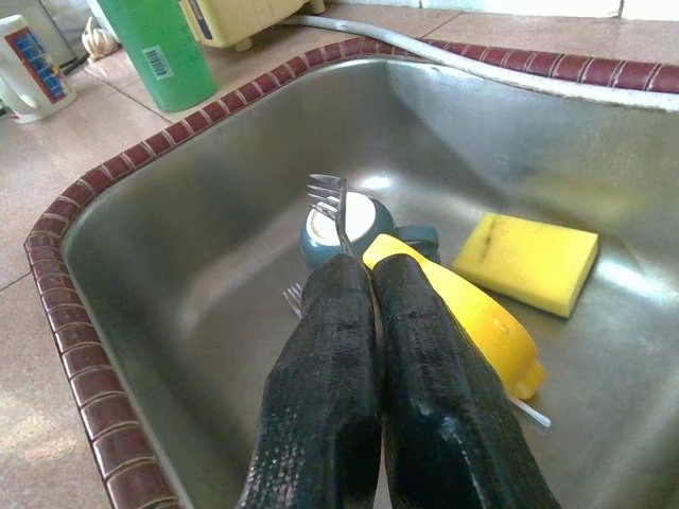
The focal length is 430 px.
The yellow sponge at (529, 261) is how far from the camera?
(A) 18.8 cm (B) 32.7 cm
(B) 32.7 cm

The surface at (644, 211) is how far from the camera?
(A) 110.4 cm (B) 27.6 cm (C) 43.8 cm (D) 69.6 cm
(B) 27.6 cm

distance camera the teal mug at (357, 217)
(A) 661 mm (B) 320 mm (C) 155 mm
(B) 320 mm

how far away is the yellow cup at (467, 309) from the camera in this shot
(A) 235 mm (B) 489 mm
(A) 235 mm

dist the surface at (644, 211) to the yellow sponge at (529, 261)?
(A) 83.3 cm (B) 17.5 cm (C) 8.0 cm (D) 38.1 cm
(C) 8.0 cm

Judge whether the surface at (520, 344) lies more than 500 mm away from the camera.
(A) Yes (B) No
(B) No

